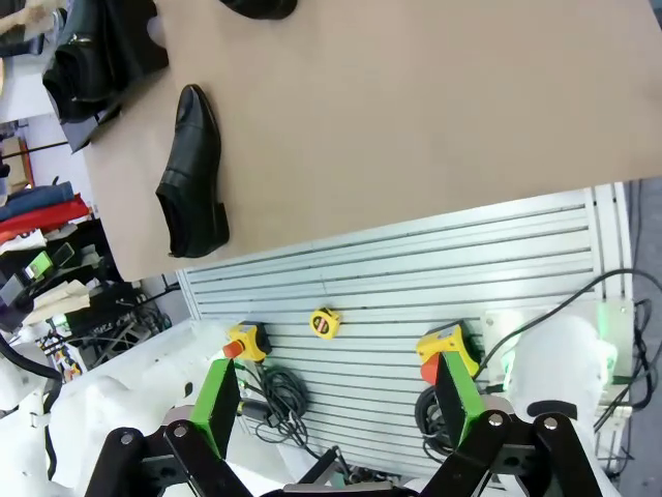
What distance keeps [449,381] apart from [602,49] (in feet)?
1.122

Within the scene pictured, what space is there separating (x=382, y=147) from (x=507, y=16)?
20.4cm

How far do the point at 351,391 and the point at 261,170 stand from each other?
50.8 cm

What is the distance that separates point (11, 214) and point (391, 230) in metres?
1.690

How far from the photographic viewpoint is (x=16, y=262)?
4.139ft

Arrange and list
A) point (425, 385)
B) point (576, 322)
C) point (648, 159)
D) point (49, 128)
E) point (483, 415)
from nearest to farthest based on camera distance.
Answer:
point (483, 415) < point (648, 159) < point (576, 322) < point (425, 385) < point (49, 128)

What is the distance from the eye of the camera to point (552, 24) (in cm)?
26.4

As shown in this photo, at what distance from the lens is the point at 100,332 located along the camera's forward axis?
2.994 metres

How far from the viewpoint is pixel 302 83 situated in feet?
1.447

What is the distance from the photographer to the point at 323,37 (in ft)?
1.320

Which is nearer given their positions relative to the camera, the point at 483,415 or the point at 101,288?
the point at 483,415

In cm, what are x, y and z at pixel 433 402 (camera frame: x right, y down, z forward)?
(18.9, 26.7, 63.4)

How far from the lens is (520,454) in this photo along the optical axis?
0.086 metres

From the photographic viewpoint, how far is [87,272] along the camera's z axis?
1.640m

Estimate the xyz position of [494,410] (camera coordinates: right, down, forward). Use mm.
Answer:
(49, 46, 99)

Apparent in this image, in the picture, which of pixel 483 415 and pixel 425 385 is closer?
pixel 483 415

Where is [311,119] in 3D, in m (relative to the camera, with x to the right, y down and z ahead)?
(-0.023, -0.171, 0.452)

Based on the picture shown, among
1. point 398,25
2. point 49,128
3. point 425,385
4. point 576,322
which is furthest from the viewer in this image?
point 49,128

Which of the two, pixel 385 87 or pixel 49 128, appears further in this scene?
pixel 49 128

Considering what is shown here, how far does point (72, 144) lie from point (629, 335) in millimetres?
1192

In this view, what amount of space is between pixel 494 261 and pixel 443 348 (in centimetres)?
15.3

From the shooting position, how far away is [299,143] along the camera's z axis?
18.67 inches

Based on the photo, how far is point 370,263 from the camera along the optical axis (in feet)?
2.105
